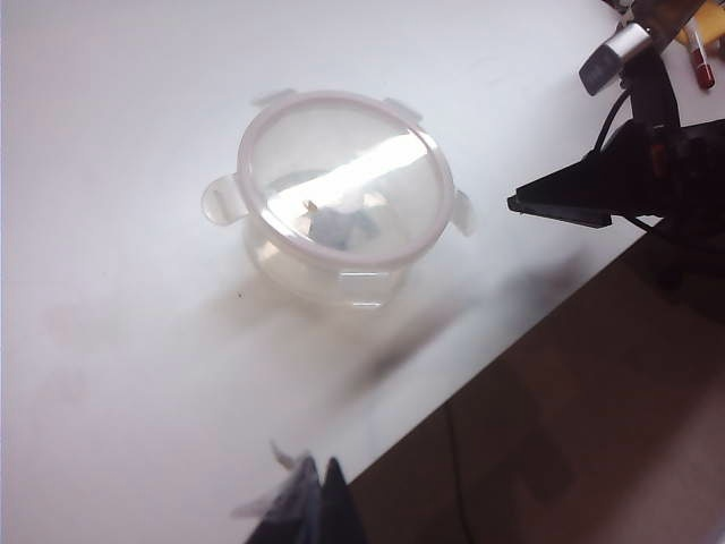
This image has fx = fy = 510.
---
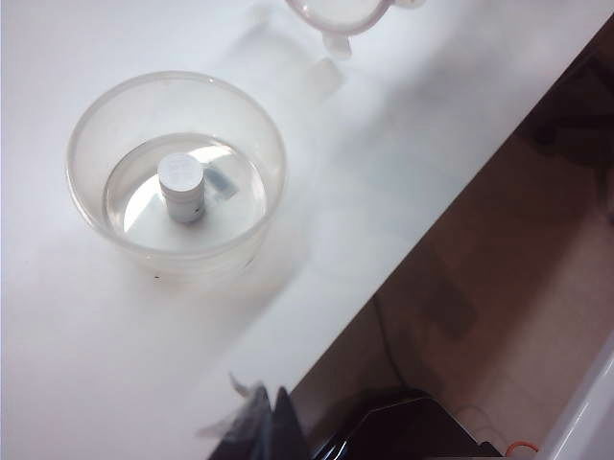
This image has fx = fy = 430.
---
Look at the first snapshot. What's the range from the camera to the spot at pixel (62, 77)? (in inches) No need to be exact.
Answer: 18 inches from the camera.
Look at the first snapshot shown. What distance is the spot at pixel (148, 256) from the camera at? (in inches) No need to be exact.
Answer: Somewhere near 15 inches.
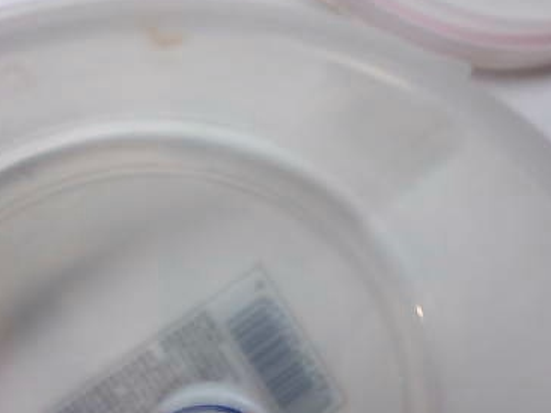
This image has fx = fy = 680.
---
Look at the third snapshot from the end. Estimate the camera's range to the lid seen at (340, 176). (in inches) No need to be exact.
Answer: The lid seen at (340, 176) sits about 15 inches away.
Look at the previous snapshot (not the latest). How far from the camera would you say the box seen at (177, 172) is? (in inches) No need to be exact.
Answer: Depth: 12 inches.
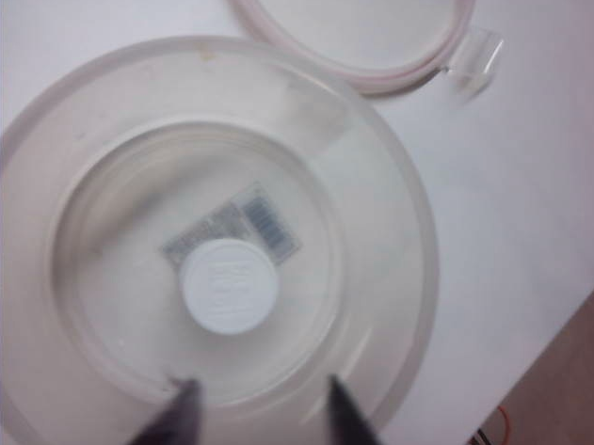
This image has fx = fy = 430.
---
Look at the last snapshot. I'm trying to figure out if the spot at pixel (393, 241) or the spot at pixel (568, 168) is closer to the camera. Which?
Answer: The spot at pixel (393, 241), it seems.
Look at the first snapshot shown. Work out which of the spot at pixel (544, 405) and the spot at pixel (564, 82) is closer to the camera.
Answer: Looks like the spot at pixel (564, 82).
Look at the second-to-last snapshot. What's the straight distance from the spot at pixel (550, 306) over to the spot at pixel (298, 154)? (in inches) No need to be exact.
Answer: 3 inches
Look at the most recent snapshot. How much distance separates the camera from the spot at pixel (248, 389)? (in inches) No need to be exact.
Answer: It's 8 inches away.
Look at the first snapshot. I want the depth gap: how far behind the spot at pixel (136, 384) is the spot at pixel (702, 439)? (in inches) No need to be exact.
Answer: Around 39 inches deeper.
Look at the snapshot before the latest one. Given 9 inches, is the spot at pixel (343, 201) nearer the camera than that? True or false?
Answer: true
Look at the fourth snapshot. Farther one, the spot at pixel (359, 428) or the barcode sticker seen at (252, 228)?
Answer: The barcode sticker seen at (252, 228) is further.
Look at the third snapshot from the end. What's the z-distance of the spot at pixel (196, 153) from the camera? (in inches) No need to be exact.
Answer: Looks like 16 inches.
